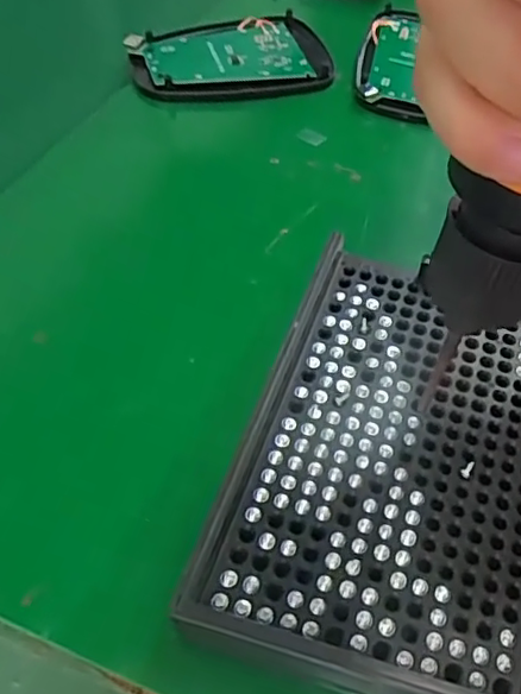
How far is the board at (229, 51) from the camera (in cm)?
33.9
